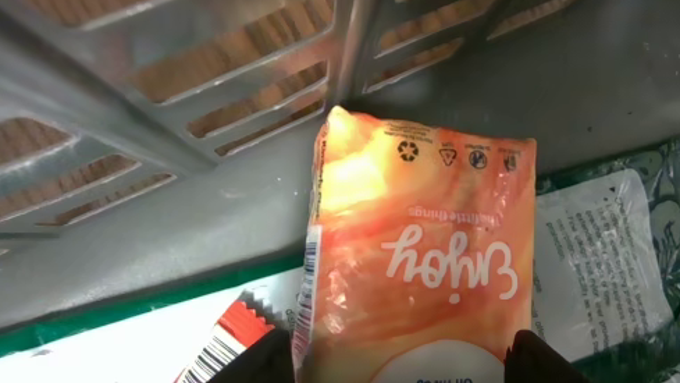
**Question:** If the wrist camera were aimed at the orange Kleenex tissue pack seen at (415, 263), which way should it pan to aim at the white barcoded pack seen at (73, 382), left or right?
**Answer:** left

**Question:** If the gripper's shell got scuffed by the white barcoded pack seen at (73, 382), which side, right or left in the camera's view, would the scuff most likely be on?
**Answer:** left

